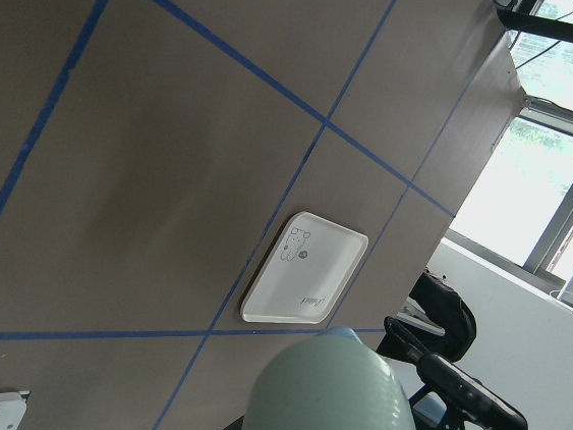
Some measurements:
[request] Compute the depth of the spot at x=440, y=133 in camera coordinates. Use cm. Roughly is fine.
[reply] 105 cm
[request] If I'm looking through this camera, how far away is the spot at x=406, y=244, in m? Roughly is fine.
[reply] 1.22 m
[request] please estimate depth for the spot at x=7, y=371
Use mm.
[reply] 550 mm
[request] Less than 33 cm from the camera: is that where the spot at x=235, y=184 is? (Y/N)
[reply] N
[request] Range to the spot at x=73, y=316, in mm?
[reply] 578 mm
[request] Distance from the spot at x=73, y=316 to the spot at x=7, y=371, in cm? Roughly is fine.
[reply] 9 cm
